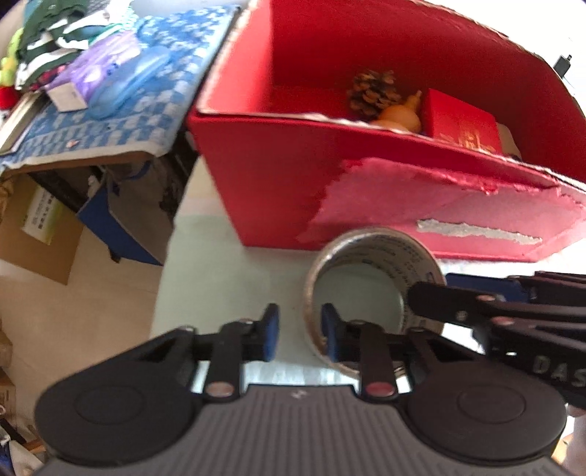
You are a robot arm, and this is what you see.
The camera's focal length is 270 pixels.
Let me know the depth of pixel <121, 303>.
About 0.911 metres.

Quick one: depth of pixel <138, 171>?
I'd say 0.590 metres.

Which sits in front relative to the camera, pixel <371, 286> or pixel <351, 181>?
Pixel <351, 181>, I think.

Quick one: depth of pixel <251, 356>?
The depth is 0.096 metres.

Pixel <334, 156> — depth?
Its depth is about 0.099 metres.

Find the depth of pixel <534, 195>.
0.099 metres or so.

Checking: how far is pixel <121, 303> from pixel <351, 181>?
Around 1.128 metres, point to point.

